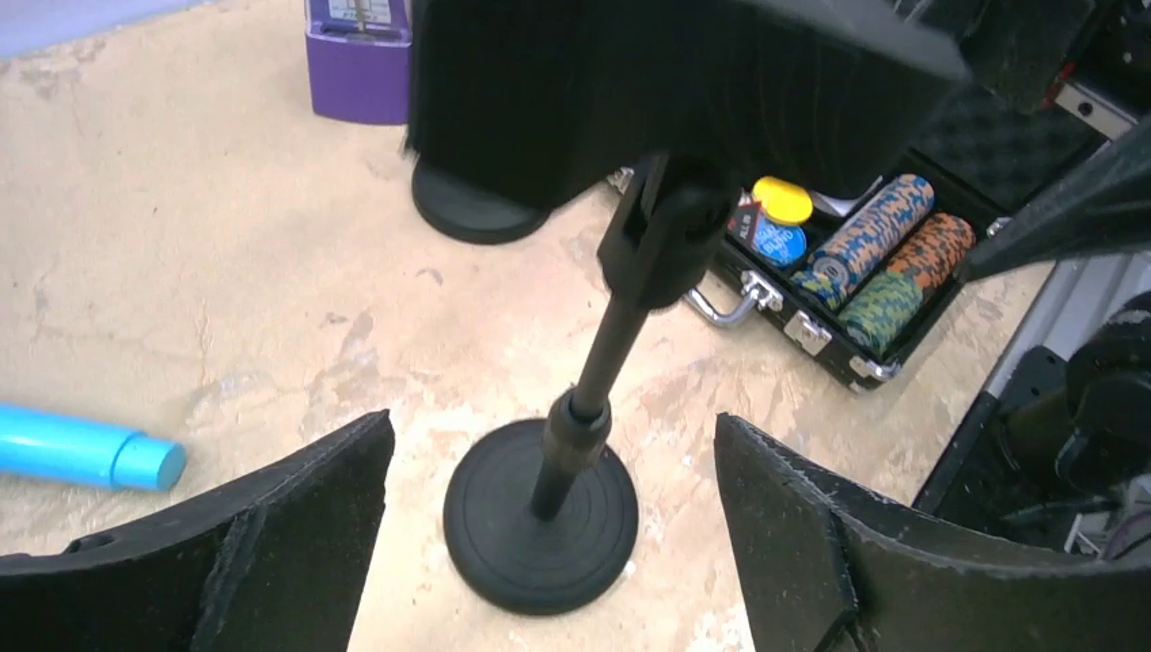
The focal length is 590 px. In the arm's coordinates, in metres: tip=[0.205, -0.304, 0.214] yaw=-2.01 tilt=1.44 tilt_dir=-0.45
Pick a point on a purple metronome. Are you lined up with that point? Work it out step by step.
Purple metronome: pixel (337, 48)
Spot straight below the gripper: (553, 426)
Gap right in the picture ≈ -0.160 m
Gap up in the picture ≈ 0.350 m
Picture right, in the arm's axes = (cos(yaw), sin(yaw)) = (cos(-2.01), sin(-2.01)) = (-0.425, -0.905)
Picture up, in the arm's axes = (-sin(yaw), cos(yaw)) = (0.905, -0.425)
Move = gap right × picture right + gap up × picture up = -0.160 × (-0.425, -0.905) + 0.350 × (0.905, -0.425) = (0.385, -0.004) m
Goal = tip + move = (0.205, -0.304) + (0.385, -0.004) = (0.590, -0.308) m
Length of the move = √(0.385² + (-0.004)²) = 0.385 m
Lined up (within 0.02 m)? 0.385 ≥ 0.02, so no
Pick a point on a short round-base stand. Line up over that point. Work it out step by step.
Short round-base stand: pixel (538, 564)
Spot straight below the gripper: (553, 426)
Gap right in the picture ≈ 0.011 m (measured in the arm's xy plane; from this camera angle, the point appears left of the landing spot)
Gap up in the picture ≈ 0.007 m (measured in the arm's xy plane; from this camera angle, the point appears below the landing spot)
Picture right, in the arm's axes = (cos(yaw), sin(yaw)) = (cos(-2.01), sin(-2.01)) = (-0.425, -0.905)
Picture up, in the arm's axes = (-sin(yaw), cos(yaw)) = (0.905, -0.425)
Move = gap right × picture right + gap up × picture up = 0.011 × (-0.425, -0.905) + 0.007 × (0.905, -0.425) = (0.002, -0.013) m
Goal = tip + move = (0.205, -0.304) + (0.002, -0.013) = (0.207, -0.317) m
Length of the move = √(0.002² + (-0.013)²) = 0.013 m
Lined up before moving (within 0.02 m)? 0.013 < 0.02, so yes
